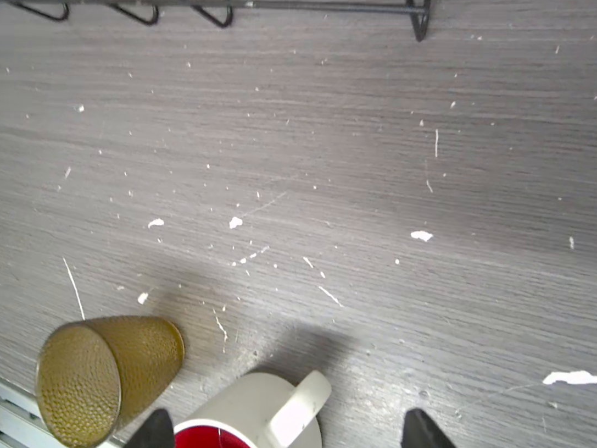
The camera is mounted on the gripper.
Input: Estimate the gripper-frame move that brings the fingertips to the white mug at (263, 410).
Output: 1.8 centimeters left / 10.2 centimeters down / 8.2 centimeters forward
